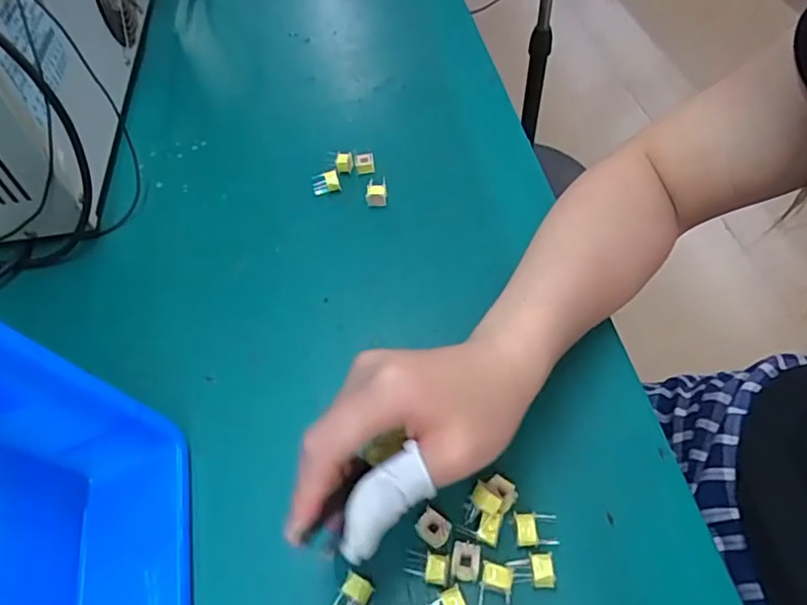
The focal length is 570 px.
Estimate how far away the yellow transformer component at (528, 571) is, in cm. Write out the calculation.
Endpoints: (506, 566), (554, 566)
True size ≈ 2.5 cm
Size in pixels = 554 − 506 = 48 px
Distance from the camera = focal length × true size / size in pixels = 570 × 2.5 / 48 = 29.7 cm
